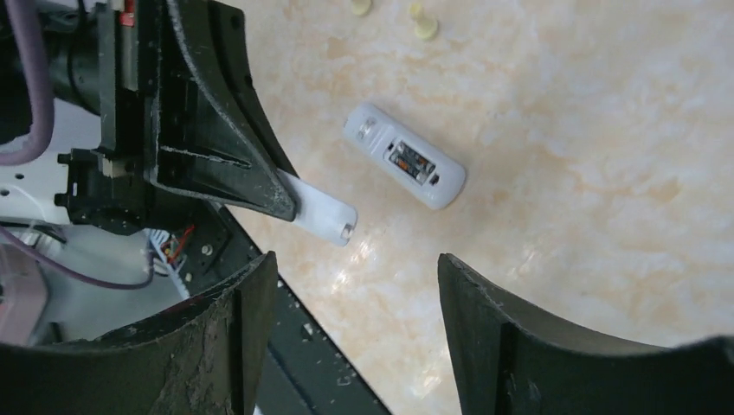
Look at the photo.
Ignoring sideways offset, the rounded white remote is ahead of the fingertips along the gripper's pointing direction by 17 centimetres.
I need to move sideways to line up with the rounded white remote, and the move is 5 centimetres right.
